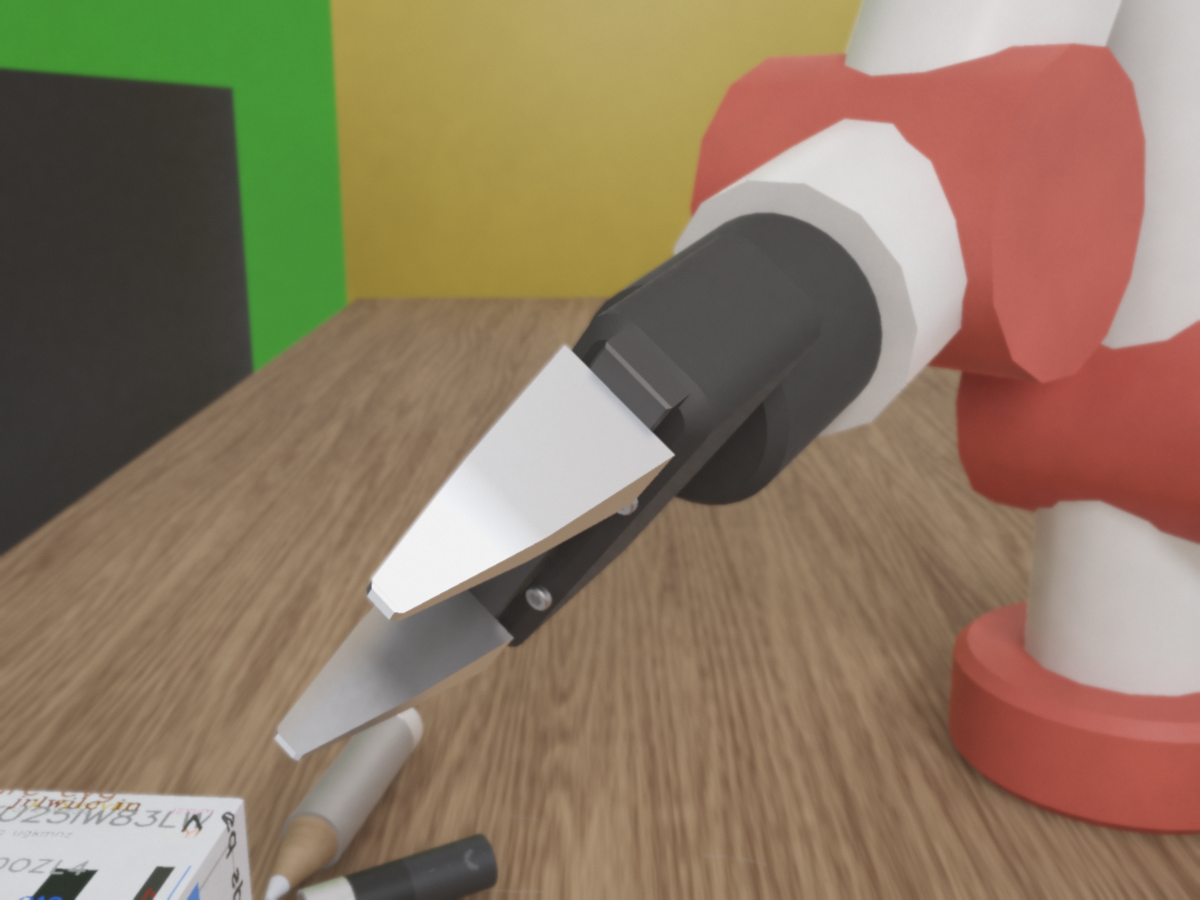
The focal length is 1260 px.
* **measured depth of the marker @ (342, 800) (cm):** 34.9
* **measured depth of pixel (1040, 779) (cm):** 36.7
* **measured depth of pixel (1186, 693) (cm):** 36.9
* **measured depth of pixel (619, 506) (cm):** 18.8
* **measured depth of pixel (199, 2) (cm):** 270.1
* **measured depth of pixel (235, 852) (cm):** 22.5
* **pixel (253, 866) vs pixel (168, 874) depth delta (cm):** 14.2
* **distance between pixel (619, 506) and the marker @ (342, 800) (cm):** 19.9
